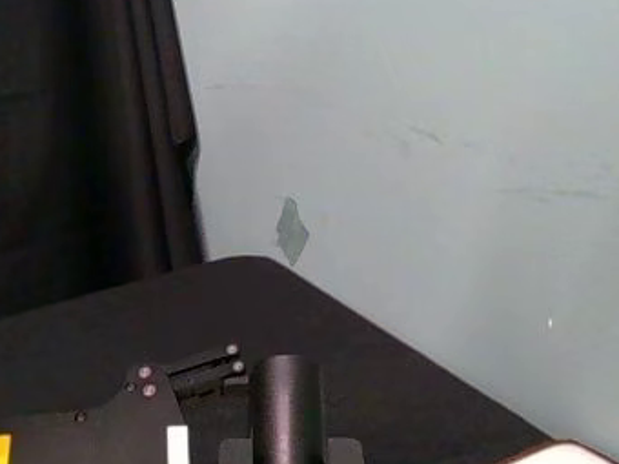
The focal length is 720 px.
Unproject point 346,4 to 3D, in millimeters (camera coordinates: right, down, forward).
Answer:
(29, -179, 569)

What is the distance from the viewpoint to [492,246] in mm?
501

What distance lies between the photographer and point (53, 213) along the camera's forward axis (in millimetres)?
870

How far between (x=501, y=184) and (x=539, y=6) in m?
0.116

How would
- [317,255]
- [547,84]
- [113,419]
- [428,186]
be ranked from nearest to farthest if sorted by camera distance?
[113,419] < [547,84] < [428,186] < [317,255]

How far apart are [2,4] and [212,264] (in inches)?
14.83

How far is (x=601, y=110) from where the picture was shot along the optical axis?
0.404m

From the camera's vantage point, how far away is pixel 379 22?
543 millimetres

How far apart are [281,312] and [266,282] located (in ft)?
0.222

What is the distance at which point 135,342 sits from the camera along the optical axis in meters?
0.636

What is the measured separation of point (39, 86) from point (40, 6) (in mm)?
92

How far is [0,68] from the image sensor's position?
794 mm

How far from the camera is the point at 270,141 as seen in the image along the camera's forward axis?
2.398 feet

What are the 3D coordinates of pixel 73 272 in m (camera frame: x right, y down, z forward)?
(-0.303, 0.052, 0.902)

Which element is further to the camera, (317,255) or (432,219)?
(317,255)

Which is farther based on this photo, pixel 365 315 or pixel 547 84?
pixel 365 315

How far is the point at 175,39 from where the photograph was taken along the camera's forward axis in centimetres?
85.4

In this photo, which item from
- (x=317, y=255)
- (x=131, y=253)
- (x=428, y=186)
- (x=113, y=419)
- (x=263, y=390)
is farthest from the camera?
(x=131, y=253)

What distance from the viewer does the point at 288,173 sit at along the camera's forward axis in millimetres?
719

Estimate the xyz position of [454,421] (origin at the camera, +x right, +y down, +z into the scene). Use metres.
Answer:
(0.099, 0.131, 0.501)

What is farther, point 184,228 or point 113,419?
point 184,228

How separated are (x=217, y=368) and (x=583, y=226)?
0.242 meters

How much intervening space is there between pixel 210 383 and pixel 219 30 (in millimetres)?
536
